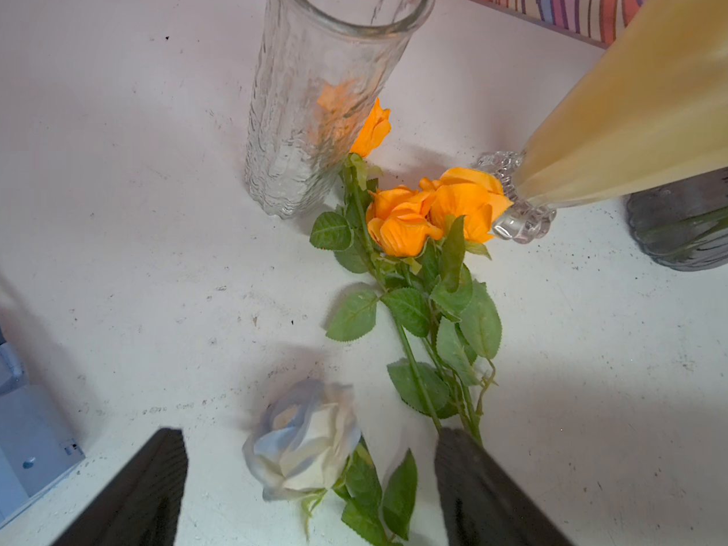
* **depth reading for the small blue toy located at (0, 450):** 0.200 meters
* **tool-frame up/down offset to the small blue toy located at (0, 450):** Down: 0.096 meters
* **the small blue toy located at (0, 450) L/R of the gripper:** Left
